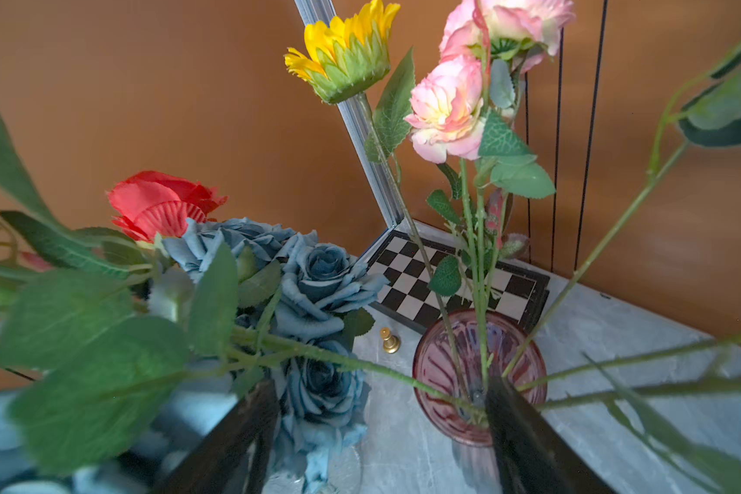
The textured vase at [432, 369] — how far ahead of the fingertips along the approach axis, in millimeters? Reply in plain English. The fingertips would draw level with the textured vase at [432, 369] after a forward move of 109 millimeters.
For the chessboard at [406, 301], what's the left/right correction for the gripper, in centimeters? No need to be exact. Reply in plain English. The lateral move that lines the hand up with the chessboard at [406, 301] is 4 centimeters to the right.
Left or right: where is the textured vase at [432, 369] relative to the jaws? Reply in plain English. In this image, the textured vase at [432, 369] sits on the gripper's right.
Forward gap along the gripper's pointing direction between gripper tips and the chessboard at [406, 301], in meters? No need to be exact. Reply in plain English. Ignoring sideways offset, the chessboard at [406, 301] is ahead of the fingertips along the tool axis by 0.34 meters.
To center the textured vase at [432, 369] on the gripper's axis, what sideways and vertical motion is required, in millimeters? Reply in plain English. The alignment correction needed for the textured vase at [432, 369] in gripper coordinates is 42 millimeters to the right and 123 millimeters down.
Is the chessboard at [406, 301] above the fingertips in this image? Yes.
